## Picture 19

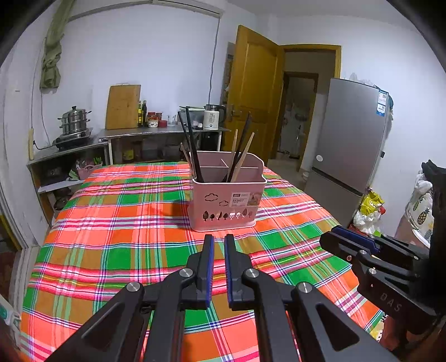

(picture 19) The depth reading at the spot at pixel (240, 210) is 0.353 m.
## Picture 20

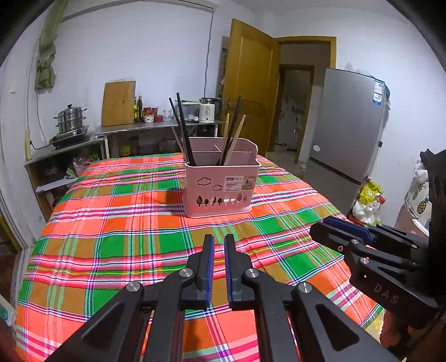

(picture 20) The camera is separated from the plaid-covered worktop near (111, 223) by 0.284 m.
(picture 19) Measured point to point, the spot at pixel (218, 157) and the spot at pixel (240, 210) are 0.129 m apart.
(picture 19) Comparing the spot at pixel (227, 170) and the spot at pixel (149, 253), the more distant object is the spot at pixel (227, 170).
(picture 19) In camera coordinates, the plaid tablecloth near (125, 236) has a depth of 0.289 m.
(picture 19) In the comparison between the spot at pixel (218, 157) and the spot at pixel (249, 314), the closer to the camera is the spot at pixel (249, 314).
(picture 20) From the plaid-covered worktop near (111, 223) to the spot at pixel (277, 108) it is 3.687 m.
